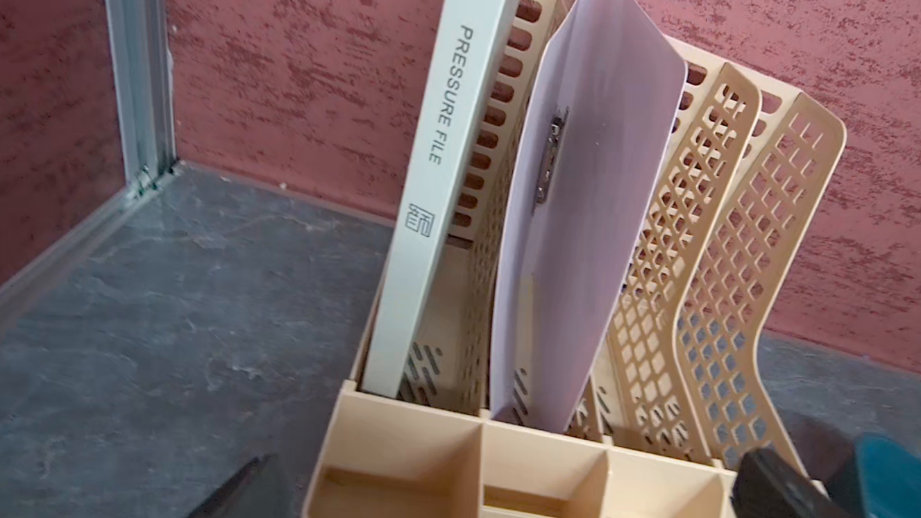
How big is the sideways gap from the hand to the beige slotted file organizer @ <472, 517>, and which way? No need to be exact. left 2 cm
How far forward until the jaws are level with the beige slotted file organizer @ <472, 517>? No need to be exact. about 9 cm
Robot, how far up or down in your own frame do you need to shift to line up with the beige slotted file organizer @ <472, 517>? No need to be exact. down 15 cm
